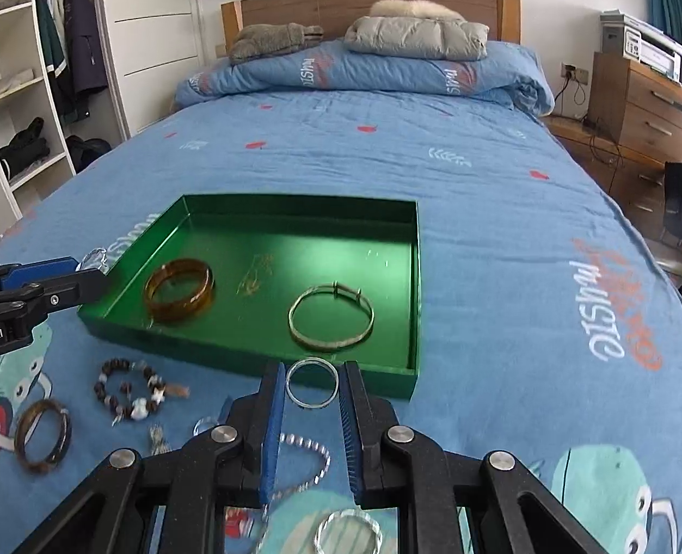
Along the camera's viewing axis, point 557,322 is 10 inches out.
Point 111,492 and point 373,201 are 14 inches apart.
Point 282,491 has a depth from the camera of 7 inches.
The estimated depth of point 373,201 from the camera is 14 inches.
